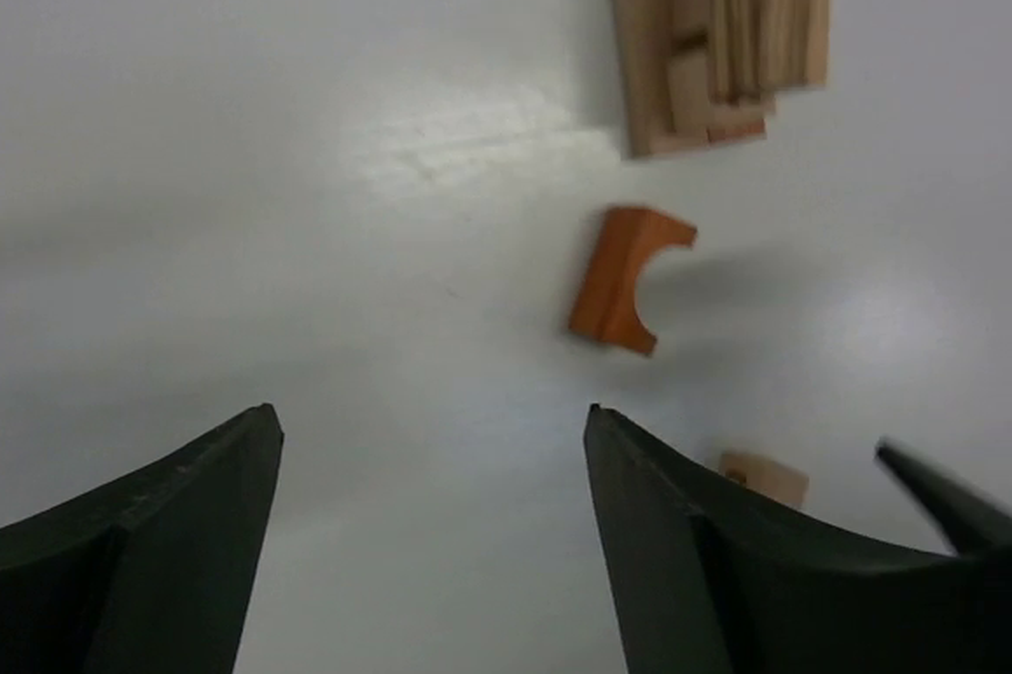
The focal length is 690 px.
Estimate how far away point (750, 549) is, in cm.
7.0
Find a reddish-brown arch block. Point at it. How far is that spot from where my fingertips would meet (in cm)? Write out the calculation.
Where the fingertips would meet: pixel (428, 421), depth ~ 14.9 cm
Reddish-brown arch block: pixel (637, 231), depth ~ 28.5 cm
Forward = object depth - fingertip depth = 28.5 - 14.9 = 13.6 cm
Right of the fingertips ~ 8.1 cm
Down from the fingertips ~ -6.2 cm
Straight-line distance = sqrt(forward**2 + right**2 + down**2) = sqrt(13.6**2 + 8.1**2 + (-6.2)**2) = 17.0 cm
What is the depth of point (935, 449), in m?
0.389
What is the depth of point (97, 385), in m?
0.266
